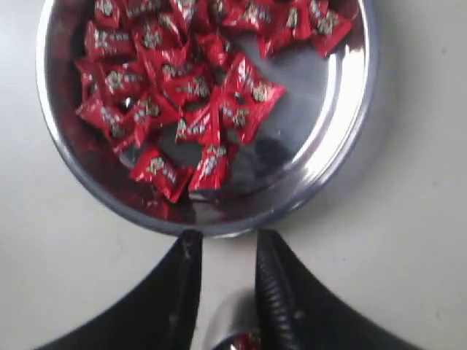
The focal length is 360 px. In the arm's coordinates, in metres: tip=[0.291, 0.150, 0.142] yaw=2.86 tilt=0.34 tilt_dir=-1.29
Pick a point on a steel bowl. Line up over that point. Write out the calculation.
Steel bowl: pixel (307, 138)
Where the gripper would land: (263, 191)
Offset right in the image ≈ 0.030 m
Offset up in the image ≈ 0.039 m
Image right, in the arm's axes = (cos(yaw), sin(yaw)) = (cos(2.86), sin(2.86)) = (-0.961, 0.278)
Image up, in the arm's axes = (-sin(yaw), cos(yaw)) = (-0.278, -0.961)
Move = offset right × image right + offset up × image up = 0.030 × (-0.961, 0.278) + 0.039 × (-0.278, -0.961) = (-0.040, -0.029) m
Goal = tip + move = (0.291, 0.150) + (-0.040, -0.029) = (0.251, 0.121) m
Distance to move = √((-0.040)² + (-0.029)²) = 0.049 m
Lined up to begin with (within 0.02 m)? 0.049 ≥ 0.02, so no
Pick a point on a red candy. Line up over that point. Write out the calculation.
Red candy: pixel (153, 169)
Where the gripper would land: (263, 191)
Offset right in the image ≈ -0.081 m
Offset up in the image ≈ 0.014 m
Image right, in the arm's axes = (cos(yaw), sin(yaw)) = (cos(2.86), sin(2.86)) = (-0.961, 0.278)
Image up, in the arm's axes = (-sin(yaw), cos(yaw)) = (-0.278, -0.961)
Move = offset right × image right + offset up × image up = -0.081 × (-0.961, 0.278) + 0.014 × (-0.278, -0.961) = (0.074, -0.036) m
Goal = tip + move = (0.291, 0.150) + (0.074, -0.036) = (0.365, 0.114) m
Distance to move = √(0.074² + (-0.036)²) = 0.082 m
Lined up to begin with (within 0.02 m)? 0.082 ≥ 0.02, so no
